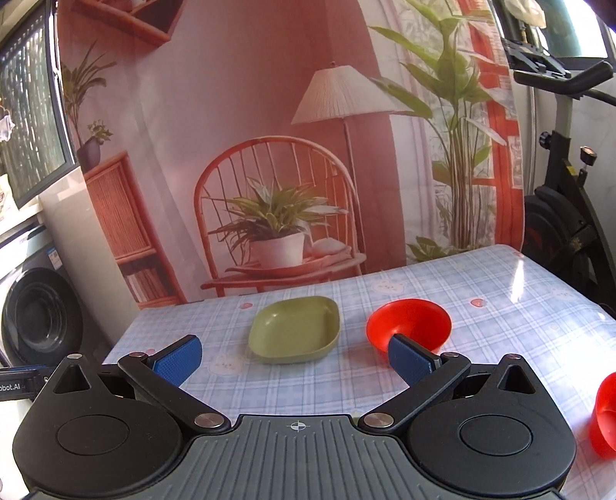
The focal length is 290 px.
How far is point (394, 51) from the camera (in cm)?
49.6
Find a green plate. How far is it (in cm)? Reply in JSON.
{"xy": [295, 331], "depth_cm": 48.6}
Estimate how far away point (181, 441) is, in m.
0.048
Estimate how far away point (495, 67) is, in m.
0.468
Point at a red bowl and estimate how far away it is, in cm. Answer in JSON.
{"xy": [408, 325], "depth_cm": 40.9}
